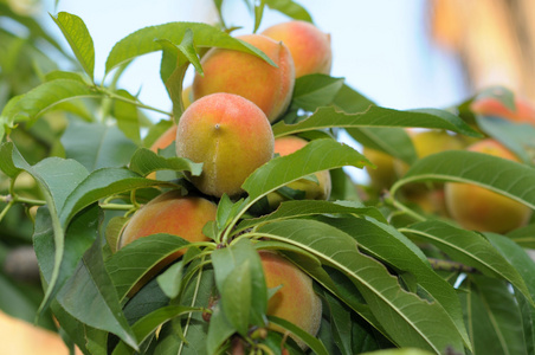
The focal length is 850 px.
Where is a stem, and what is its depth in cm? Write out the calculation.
Position in the image: (133, 102)
Endpoints: (98, 90), (172, 115)
Span in the image = sqrt((172 - 98)**2 + (115 - 90)**2) = 78 px
Physical span ~ 5.2 cm
Depth = focal length * physical span / span in the image = 850 * 5.2 / 78 = 56.7 cm
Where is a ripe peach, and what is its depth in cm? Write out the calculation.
Position in the image: (224, 141)
Endpoints: (223, 92), (229, 195)
Span in the image = sqrt((229 - 223)**2 + (195 - 92)**2) = 103 px
Physical span ~ 6.0 cm
Depth = focal length * physical span / span in the image = 850 * 6.0 / 103 = 49.5 cm
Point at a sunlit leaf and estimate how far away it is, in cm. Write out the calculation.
Position in the image: (174, 37)
Endpoints: (111, 49), (266, 56)
Span in the image = sqrt((266 - 111)**2 + (56 - 49)**2) = 155 px
Physical span ~ 10.2 cm
Depth = focal length * physical span / span in the image = 850 * 10.2 / 155 = 55.9 cm
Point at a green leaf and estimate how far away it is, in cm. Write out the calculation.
Position in the image: (375, 120)
Endpoints: (274, 127), (479, 134)
Span in the image = sqrt((479 - 274)**2 + (134 - 127)**2) = 205 px
Physical span ~ 13.2 cm
Depth = focal length * physical span / span in the image = 850 * 13.2 / 205 = 54.7 cm
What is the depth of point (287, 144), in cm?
54.6
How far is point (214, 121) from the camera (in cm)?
48.4
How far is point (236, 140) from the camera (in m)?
0.485
